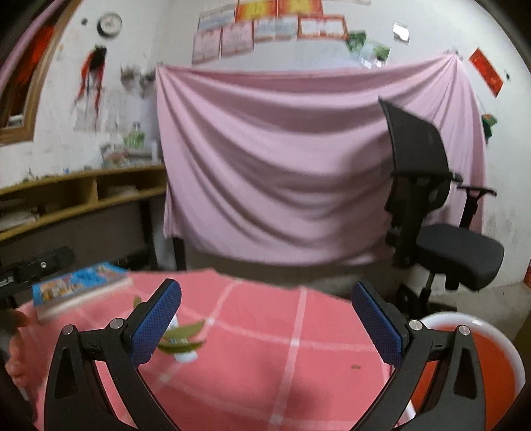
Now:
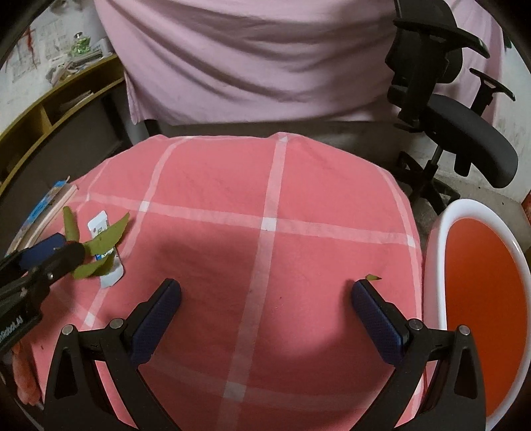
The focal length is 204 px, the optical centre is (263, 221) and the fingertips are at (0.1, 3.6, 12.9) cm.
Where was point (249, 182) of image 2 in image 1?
[283, 317]
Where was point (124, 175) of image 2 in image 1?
[191, 294]
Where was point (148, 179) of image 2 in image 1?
[213, 304]
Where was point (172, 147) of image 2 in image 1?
[230, 286]
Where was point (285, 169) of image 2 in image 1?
[306, 311]
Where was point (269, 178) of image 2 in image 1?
[296, 316]
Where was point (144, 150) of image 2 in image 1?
[205, 280]
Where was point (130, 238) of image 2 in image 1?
[199, 337]
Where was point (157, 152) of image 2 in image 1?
[218, 286]
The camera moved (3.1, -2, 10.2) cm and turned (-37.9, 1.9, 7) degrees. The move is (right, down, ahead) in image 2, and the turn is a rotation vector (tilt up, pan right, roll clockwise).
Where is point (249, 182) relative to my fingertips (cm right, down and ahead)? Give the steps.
Same point in image 1: (283, 317)
Lens distortion: too large to triangulate
Depth by eye ≈ 14.9 cm
Right of the camera = (x − centre x) × depth ÷ focal length = (249 − 263) × 14.9 ÷ 204 = -1.0 cm
Down from the camera = (y − centre y) × depth ÷ focal length = (182 − 221) × 14.9 ÷ 204 = -2.8 cm
From the fingertips = (right, down, depth) − fingertips = (-1.0, -2.8, 14.9) − (0.1, 3.6, 12.9) = (-1.1, -6.4, 2.0) cm
Between the fingers? no
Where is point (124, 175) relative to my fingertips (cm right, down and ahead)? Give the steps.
Same point in image 1: (191, 294)
Lens distortion: too large to triangulate
Depth by eye ≈ 17.0 cm
Right of the camera ≈ -14.2 cm
Down from the camera ≈ -4.6 cm
From the fingertips = (right, down, depth) − fingertips = (-14.2, -4.6, 17.0) − (0.1, 3.6, 12.9) = (-14.3, -8.2, 4.1) cm
Between the fingers? no
